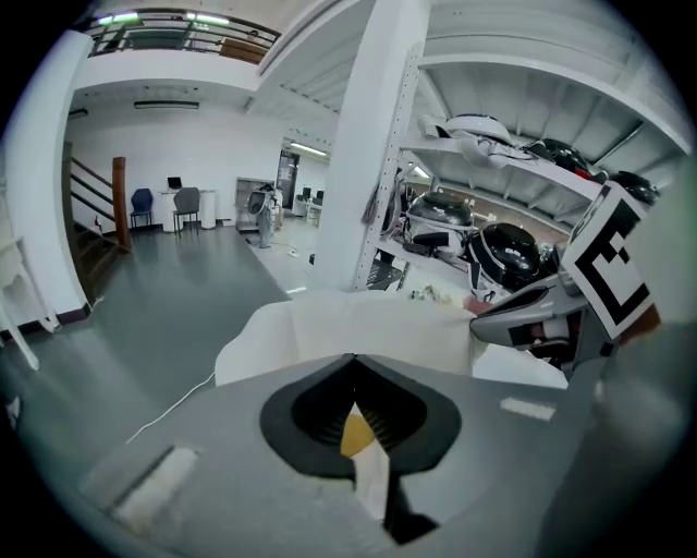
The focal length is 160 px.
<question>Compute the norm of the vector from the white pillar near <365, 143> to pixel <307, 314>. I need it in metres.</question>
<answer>0.71 m</answer>
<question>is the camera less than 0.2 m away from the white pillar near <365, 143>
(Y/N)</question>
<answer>N</answer>
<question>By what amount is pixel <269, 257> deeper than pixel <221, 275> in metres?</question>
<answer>0.93 m</answer>
